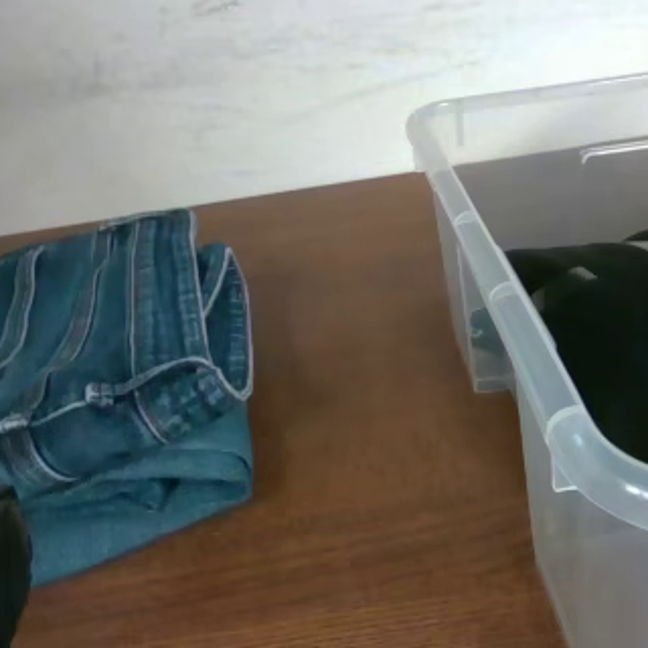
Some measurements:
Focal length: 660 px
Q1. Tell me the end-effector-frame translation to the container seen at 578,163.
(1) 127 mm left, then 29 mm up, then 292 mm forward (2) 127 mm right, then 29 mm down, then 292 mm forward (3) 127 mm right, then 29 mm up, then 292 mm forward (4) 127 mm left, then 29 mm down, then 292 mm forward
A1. 2

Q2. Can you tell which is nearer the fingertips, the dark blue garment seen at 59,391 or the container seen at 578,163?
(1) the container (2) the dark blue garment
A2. 2

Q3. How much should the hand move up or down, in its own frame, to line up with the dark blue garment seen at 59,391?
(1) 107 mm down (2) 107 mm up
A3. 1

